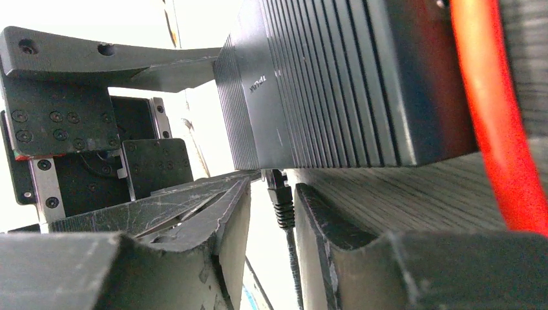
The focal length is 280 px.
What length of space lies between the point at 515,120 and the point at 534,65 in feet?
0.051

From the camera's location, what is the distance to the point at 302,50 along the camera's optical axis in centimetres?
7.0

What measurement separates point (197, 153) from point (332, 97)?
1.849 feet

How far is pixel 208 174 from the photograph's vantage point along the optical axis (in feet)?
1.771

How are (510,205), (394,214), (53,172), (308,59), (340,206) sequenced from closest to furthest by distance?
(510,205) → (308,59) → (394,214) → (340,206) → (53,172)

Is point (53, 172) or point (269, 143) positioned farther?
point (53, 172)

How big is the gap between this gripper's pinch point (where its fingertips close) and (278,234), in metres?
0.075

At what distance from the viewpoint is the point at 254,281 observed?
0.326 metres

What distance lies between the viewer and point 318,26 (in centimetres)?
6.2

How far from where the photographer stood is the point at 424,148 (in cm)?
4.5

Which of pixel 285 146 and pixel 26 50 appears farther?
pixel 26 50

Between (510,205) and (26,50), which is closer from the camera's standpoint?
(510,205)

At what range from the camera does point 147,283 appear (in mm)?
42

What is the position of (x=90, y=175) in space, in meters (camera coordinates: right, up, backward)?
(-0.112, -0.012, -0.167)

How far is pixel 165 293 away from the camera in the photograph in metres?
0.048

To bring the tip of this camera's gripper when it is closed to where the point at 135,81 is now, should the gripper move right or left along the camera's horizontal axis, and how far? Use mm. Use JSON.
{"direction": "left", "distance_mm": 81}

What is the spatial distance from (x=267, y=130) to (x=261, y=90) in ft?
0.049

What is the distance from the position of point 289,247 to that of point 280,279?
0.091 m

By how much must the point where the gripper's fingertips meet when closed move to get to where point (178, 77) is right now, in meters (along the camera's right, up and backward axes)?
(-0.058, 0.066, -0.027)

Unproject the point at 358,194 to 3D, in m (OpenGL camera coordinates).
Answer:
(0.032, -0.015, -0.107)

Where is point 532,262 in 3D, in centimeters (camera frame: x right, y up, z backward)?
(2.9, -1.2, -3.2)

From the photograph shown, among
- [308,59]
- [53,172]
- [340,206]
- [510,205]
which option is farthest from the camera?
[53,172]

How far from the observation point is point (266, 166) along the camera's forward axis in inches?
4.71

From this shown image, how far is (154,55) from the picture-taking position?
0.157 meters

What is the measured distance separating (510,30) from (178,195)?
149 millimetres

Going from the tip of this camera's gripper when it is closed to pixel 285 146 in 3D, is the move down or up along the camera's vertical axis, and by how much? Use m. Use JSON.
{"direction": "up", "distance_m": 0.020}

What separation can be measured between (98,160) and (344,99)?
16.8 cm
